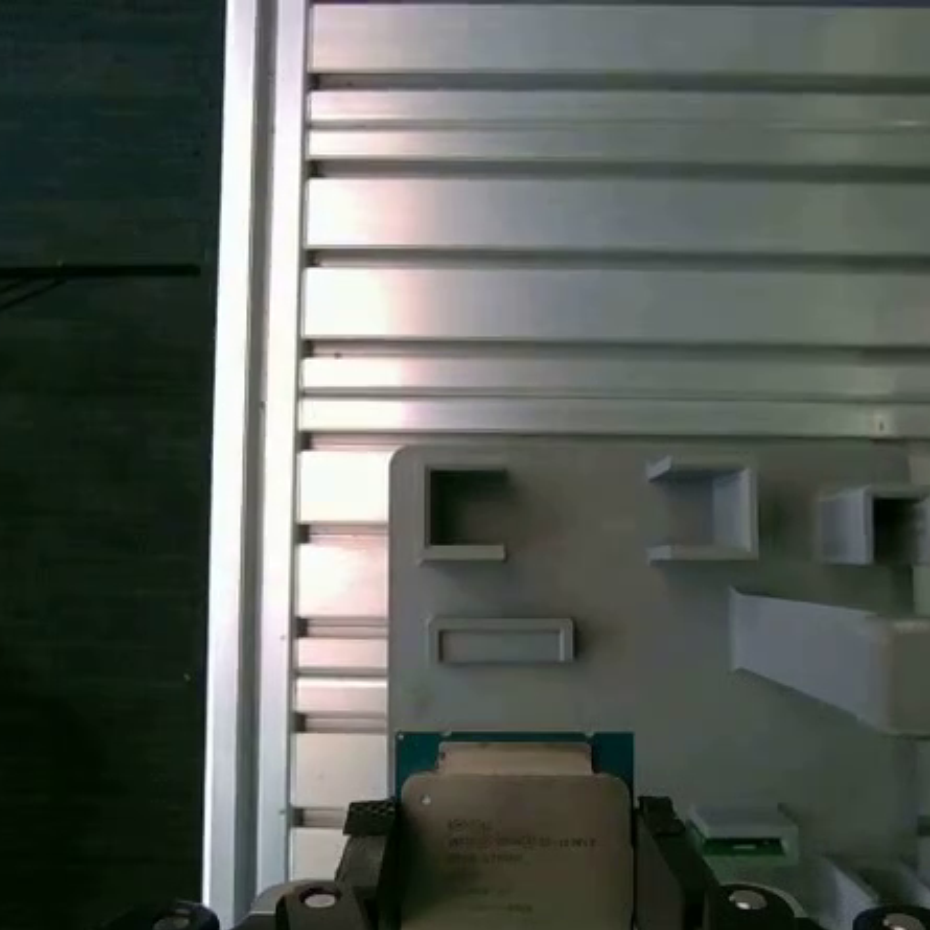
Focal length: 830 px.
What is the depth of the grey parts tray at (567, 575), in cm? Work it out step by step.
Real size ≈ 14.7 cm
Opposite edges: (684, 805), (687, 450)
Size in pixels = √((687 − 684)² + (805 − 450)²) = 355 px
Depth = focal length × real size / size in pixels = 830 × 14.7 / 355 = 34.4 cm
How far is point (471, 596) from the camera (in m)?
0.344
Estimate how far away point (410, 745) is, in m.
0.170
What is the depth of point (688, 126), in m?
0.360
